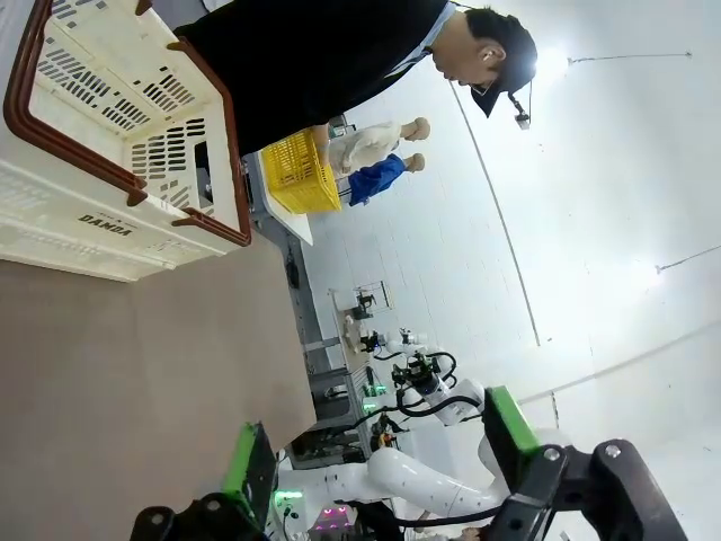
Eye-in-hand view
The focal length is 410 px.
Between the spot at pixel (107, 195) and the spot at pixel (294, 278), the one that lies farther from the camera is the spot at pixel (294, 278).
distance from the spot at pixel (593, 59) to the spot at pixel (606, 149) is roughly one hundred twenty-four centimetres
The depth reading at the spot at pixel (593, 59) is four hundred two centimetres.
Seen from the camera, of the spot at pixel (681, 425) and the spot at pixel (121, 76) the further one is the spot at pixel (681, 425).
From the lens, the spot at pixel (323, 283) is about four hundred sixty-six centimetres away.
